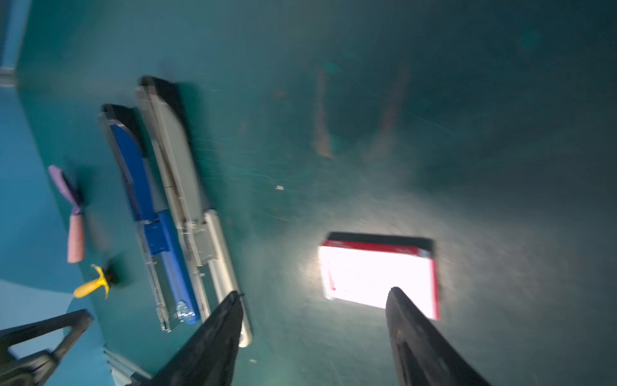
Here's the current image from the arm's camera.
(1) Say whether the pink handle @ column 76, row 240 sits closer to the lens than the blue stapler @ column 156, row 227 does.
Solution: No.
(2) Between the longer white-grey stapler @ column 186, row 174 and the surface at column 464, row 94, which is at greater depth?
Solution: The longer white-grey stapler @ column 186, row 174.
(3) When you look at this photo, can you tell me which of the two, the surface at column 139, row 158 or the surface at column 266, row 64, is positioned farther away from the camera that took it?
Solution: The surface at column 139, row 158.
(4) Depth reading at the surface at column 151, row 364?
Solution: Approx. 44 centimetres.
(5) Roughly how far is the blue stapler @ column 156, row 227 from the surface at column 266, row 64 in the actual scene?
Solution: Approx. 24 centimetres.
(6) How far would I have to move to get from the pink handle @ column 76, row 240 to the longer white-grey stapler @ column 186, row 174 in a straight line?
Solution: Approx. 47 centimetres.
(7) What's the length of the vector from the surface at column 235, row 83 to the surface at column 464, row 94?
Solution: Approx. 16 centimetres.
